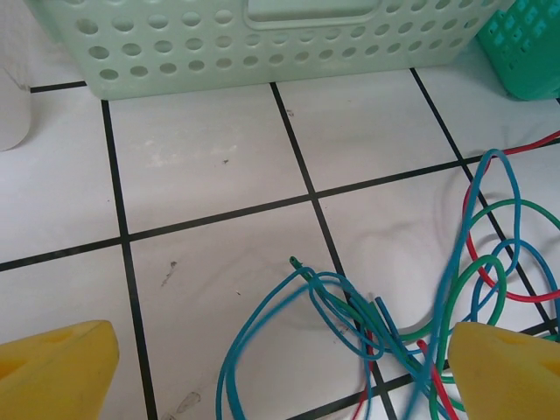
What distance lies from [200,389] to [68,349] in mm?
88

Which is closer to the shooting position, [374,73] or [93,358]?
[93,358]

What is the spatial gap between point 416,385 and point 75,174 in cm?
19.8

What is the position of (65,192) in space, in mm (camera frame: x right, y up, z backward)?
(-108, 10, -173)

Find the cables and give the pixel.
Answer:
(388, 316)

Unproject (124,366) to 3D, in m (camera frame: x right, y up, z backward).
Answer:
(-0.066, -0.067, -0.148)

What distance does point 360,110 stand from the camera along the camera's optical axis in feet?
0.712

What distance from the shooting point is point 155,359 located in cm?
15.1

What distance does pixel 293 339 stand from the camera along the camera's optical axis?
0.530 feet

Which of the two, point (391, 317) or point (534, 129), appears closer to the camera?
point (391, 317)

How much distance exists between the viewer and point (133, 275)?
163 millimetres

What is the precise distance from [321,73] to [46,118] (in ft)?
0.526

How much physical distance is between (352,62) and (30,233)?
0.200 meters

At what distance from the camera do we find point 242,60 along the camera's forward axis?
0.618ft

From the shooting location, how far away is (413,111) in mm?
223

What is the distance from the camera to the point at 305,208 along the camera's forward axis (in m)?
0.187

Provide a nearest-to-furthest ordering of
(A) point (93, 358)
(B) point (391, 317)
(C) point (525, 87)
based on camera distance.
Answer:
(A) point (93, 358), (B) point (391, 317), (C) point (525, 87)

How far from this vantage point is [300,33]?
179 millimetres
